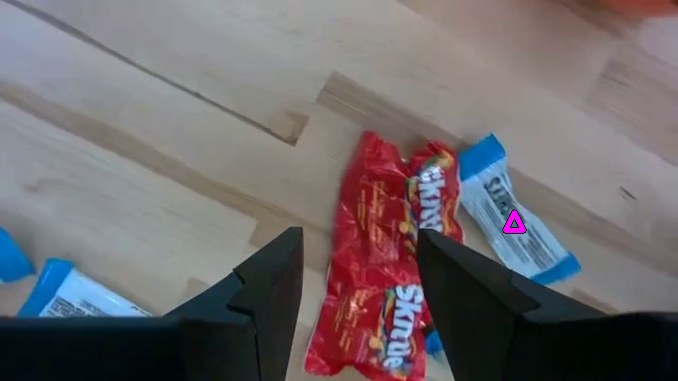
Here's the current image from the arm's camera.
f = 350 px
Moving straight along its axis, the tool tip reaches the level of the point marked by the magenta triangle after 63 millimetres.
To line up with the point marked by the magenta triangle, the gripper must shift right.
